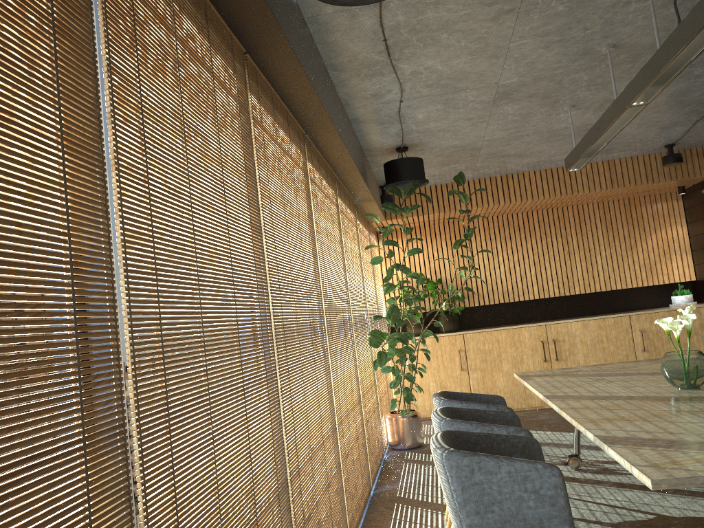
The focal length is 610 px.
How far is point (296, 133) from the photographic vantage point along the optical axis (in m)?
4.29

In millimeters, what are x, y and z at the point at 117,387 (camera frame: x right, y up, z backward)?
(-582, -307, -1515)

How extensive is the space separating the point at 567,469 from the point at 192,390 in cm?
487

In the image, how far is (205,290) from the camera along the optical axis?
7.18ft

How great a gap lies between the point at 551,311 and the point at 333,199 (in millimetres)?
5676

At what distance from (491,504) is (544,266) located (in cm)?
756

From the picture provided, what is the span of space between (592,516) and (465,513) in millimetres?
1976

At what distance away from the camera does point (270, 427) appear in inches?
109

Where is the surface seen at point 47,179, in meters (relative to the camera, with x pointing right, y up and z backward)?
(-0.67, 0.18, -1.34)

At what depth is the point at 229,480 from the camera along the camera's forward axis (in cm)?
218

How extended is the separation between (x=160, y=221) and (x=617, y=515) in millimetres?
4113

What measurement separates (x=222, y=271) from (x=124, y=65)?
88 centimetres

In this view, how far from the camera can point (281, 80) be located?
3551 millimetres

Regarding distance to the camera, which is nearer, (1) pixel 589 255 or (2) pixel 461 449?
(2) pixel 461 449

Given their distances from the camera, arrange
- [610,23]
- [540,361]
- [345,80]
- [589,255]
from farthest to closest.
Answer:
1. [589,255]
2. [540,361]
3. [345,80]
4. [610,23]

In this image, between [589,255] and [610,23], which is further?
[589,255]

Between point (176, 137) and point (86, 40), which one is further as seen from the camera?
point (176, 137)

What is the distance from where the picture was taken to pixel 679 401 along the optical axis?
3635 millimetres

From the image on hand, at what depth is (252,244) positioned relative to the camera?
2850mm

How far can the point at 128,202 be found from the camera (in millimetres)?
1693

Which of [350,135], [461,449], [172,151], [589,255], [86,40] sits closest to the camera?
[86,40]

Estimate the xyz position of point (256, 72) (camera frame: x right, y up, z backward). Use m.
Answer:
(-0.52, 1.05, -3.35)

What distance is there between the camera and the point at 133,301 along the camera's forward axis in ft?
5.40
